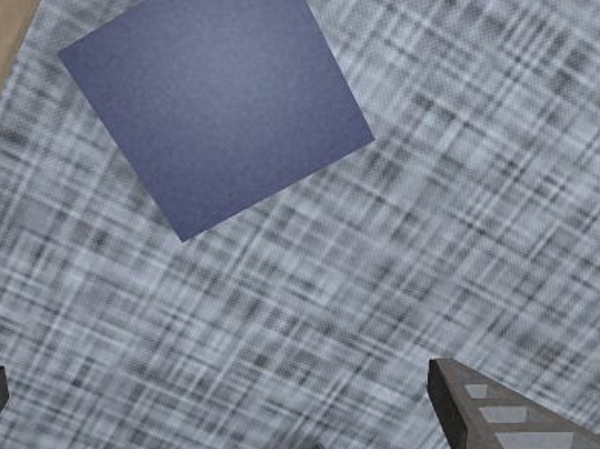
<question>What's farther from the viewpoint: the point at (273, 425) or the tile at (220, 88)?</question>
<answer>The point at (273, 425).</answer>
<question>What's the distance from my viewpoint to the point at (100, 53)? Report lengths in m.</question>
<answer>0.162 m.</answer>
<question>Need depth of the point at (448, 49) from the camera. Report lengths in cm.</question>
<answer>17.9 cm.</answer>
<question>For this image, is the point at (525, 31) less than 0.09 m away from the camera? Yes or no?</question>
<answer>No.</answer>
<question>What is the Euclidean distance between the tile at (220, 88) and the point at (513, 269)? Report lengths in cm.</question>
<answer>10.9 cm.</answer>
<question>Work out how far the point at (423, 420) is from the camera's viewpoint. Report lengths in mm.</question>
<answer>231 mm.</answer>
